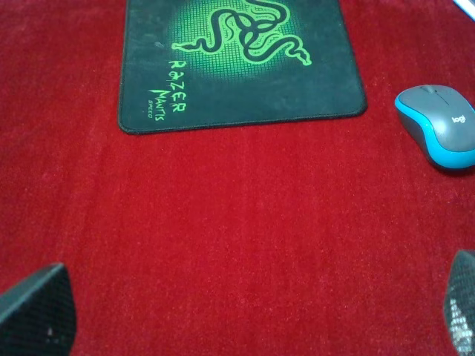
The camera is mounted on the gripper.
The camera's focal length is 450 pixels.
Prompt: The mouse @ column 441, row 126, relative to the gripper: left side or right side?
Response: Pretty sure it's right.

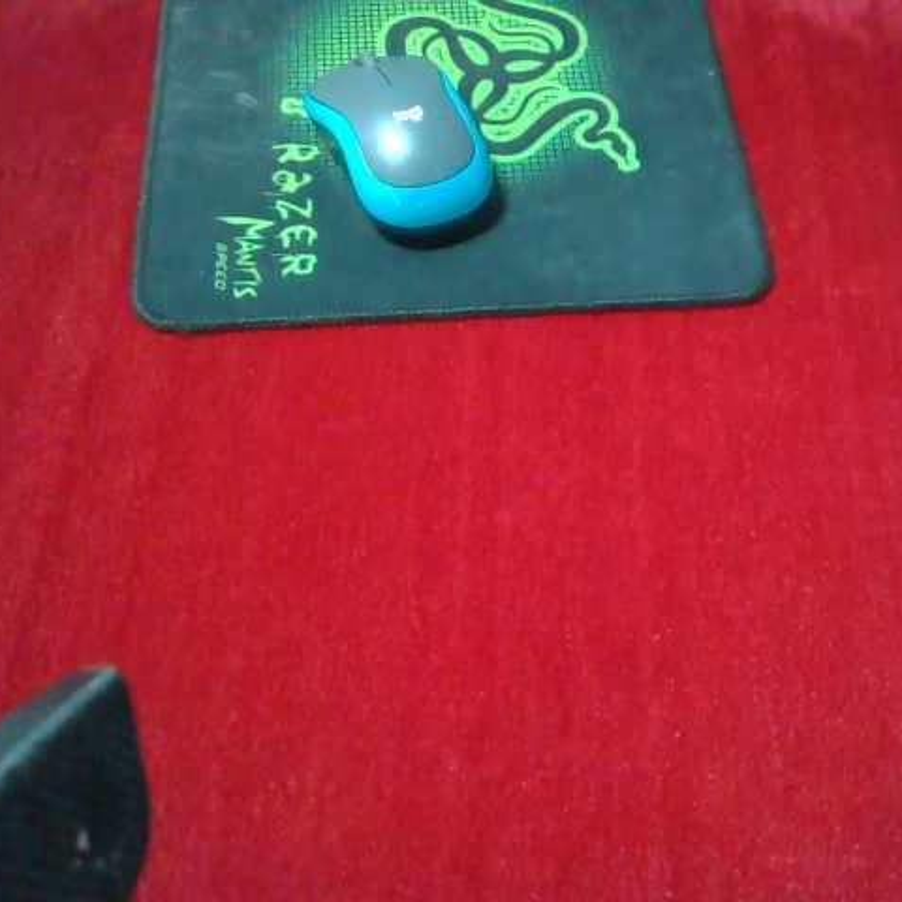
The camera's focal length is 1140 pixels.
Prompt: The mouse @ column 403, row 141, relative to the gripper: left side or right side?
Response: Pretty sure it's left.

